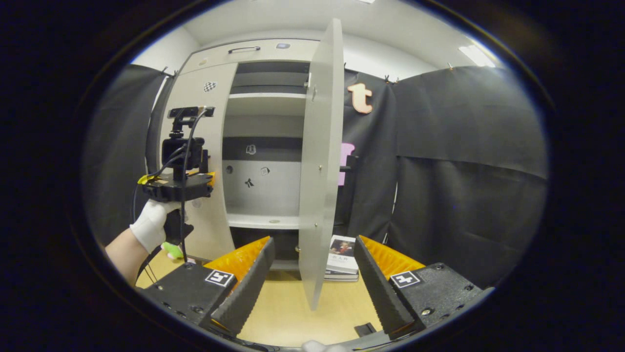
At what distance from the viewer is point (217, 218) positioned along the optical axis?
417 mm

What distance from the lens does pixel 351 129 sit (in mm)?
979

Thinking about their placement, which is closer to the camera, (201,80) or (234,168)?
(201,80)

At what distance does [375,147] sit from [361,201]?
0.453m

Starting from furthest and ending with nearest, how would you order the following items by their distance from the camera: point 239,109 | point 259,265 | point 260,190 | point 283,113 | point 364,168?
point 364,168, point 260,190, point 283,113, point 239,109, point 259,265

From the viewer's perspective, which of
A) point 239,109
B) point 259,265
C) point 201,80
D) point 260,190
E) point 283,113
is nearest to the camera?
point 259,265

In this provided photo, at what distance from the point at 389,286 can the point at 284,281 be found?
76.6 centimetres

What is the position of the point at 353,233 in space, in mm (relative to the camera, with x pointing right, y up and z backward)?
(312, -481, -1149)

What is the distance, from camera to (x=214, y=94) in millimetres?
330

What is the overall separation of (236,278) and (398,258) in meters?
0.112

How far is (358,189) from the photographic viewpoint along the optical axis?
42.30 inches

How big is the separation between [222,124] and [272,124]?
346mm

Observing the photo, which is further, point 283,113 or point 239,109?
point 283,113

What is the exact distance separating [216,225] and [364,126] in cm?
105.1

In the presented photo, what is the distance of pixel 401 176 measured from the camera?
104.5 centimetres

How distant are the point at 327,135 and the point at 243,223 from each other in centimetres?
46.1

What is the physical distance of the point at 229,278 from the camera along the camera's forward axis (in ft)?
0.204

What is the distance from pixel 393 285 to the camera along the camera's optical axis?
2.36 inches

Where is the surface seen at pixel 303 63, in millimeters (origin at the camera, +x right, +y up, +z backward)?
(-32, 430, -380)

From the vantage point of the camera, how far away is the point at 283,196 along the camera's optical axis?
0.794 meters

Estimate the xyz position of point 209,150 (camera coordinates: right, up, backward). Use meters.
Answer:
(-0.294, 0.093, -0.366)

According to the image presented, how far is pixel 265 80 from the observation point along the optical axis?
0.524 m

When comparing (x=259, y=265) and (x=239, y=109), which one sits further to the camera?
(x=239, y=109)
